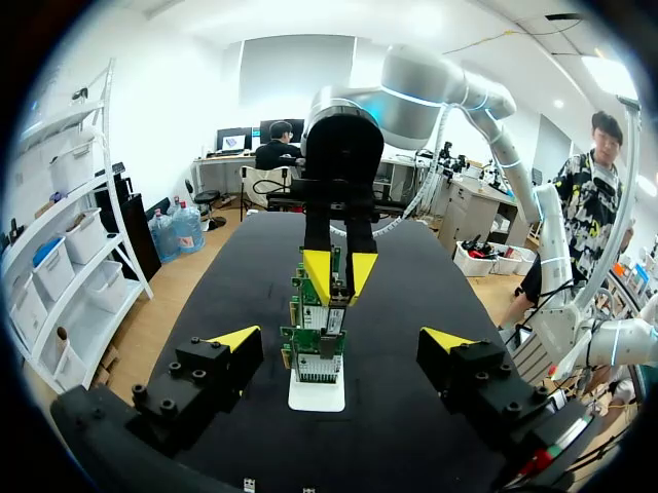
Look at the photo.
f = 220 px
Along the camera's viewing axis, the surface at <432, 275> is 0.532 meters out.
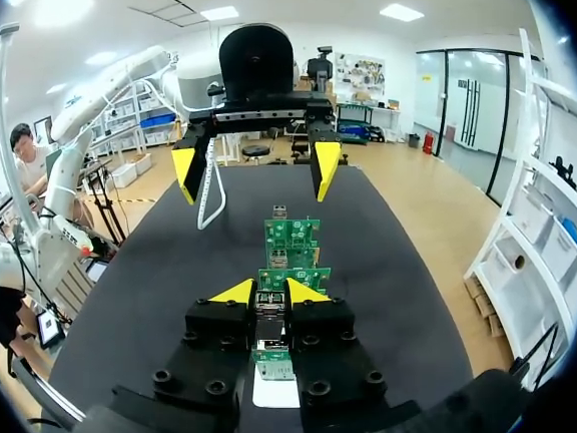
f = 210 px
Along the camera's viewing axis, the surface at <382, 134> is 3.817 meters out.
